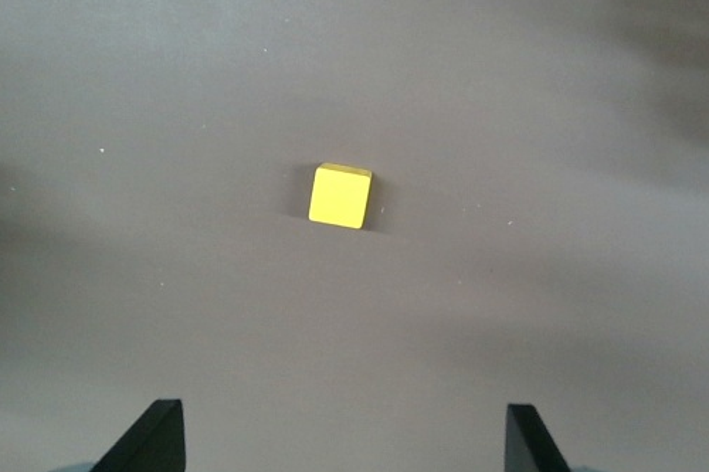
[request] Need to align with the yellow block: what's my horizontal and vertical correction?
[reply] 2.7 centimeters to the left and 4.1 centimeters up
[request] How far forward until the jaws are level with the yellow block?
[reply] ~34.4 centimeters
